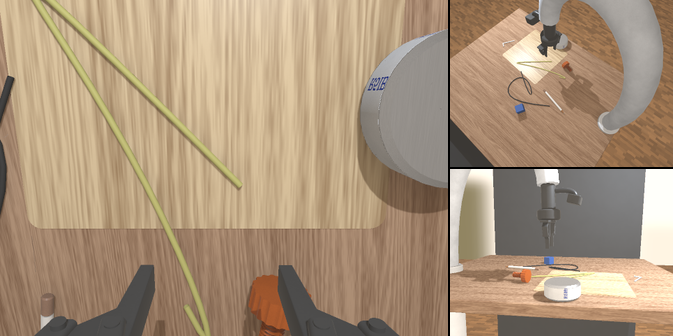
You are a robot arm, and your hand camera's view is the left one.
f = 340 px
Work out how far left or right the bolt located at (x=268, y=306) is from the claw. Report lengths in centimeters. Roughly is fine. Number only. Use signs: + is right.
3
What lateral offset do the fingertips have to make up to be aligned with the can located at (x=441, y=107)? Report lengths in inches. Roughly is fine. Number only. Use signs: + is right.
5
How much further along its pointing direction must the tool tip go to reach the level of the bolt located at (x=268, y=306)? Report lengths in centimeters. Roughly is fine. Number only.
6
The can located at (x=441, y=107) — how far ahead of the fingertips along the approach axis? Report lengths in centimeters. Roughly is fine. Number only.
6
